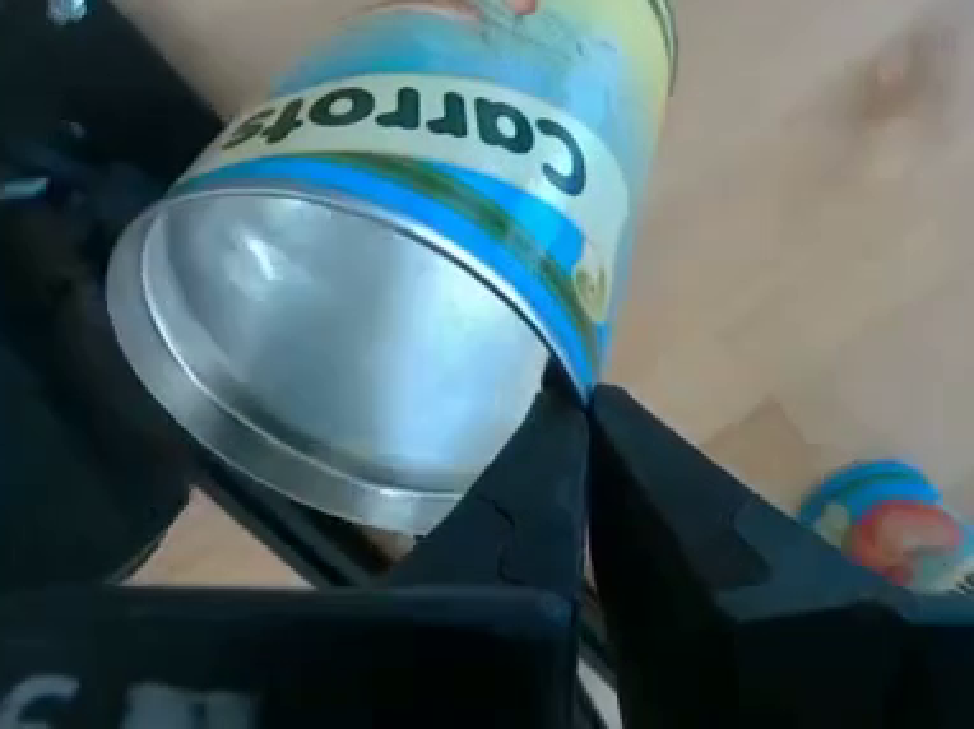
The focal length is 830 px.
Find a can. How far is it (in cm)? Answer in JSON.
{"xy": [373, 261], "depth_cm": 13.3}
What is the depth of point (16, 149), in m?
0.24
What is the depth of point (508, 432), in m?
0.13
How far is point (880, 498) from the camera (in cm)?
32.6
